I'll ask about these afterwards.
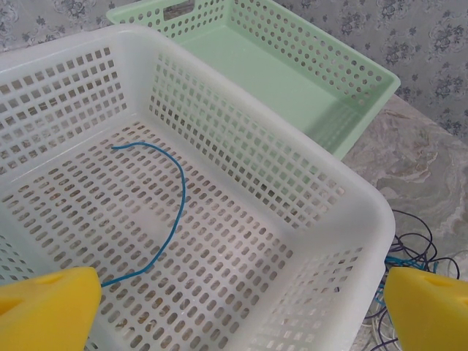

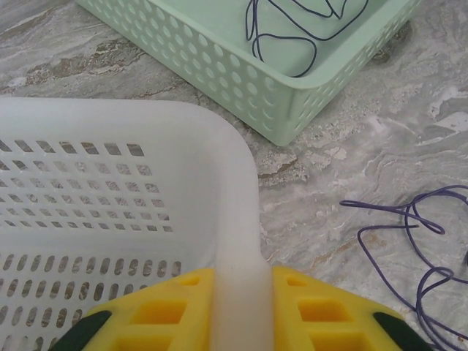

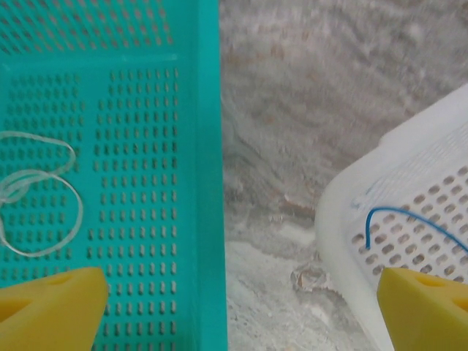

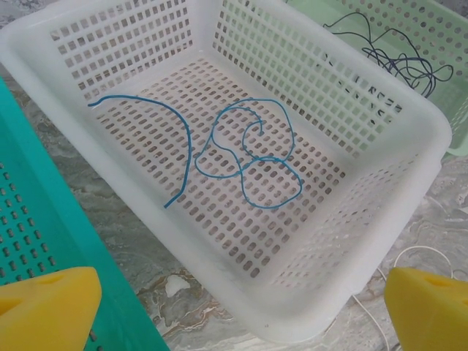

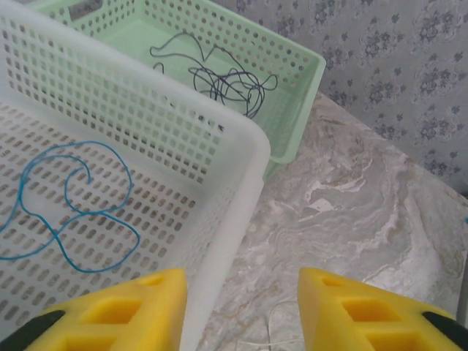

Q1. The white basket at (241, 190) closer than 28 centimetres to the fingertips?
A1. yes

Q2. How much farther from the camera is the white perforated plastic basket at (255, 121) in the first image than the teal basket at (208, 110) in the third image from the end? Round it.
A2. 13 centimetres

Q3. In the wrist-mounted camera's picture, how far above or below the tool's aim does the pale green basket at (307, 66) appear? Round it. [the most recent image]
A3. up: 3 centimetres

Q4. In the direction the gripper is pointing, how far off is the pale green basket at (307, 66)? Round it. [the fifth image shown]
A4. 41 centimetres

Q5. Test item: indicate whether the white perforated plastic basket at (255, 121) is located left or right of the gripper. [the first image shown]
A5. right

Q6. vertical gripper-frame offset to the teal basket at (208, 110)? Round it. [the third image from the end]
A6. up: 4 centimetres

